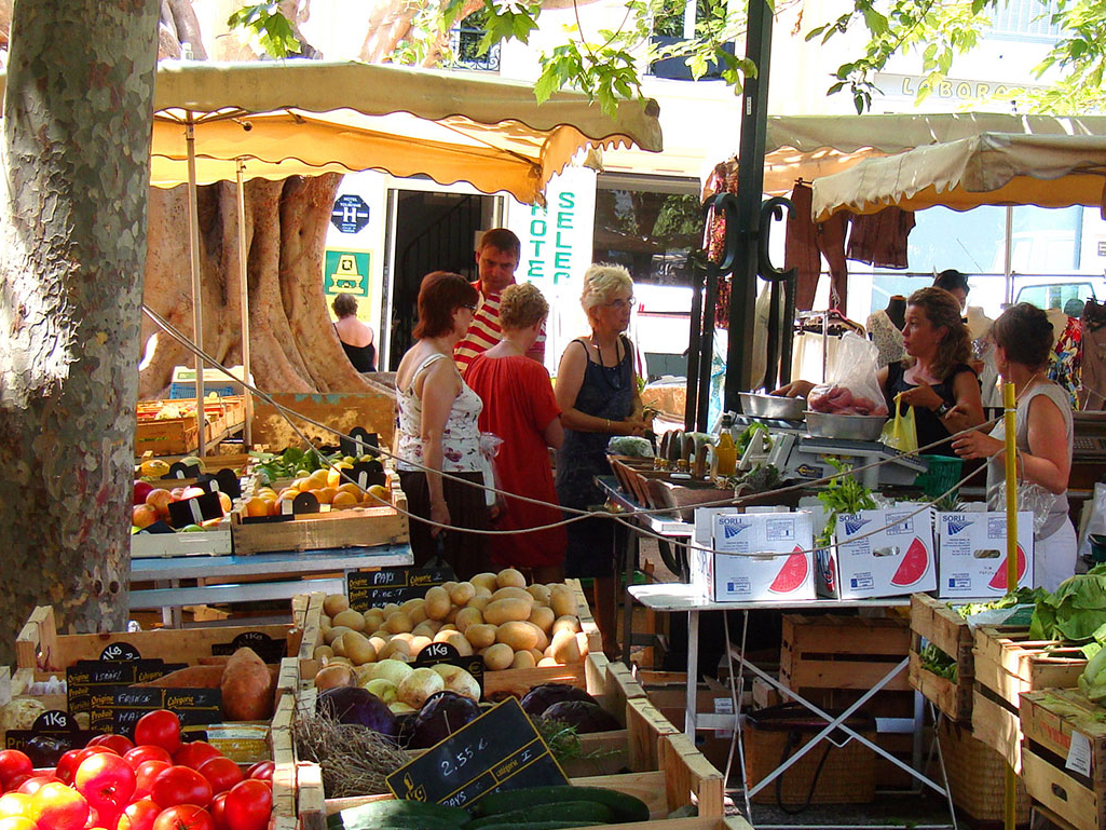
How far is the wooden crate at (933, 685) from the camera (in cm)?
363.5
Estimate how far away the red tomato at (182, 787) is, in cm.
237.7
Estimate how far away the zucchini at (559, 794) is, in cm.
242.6
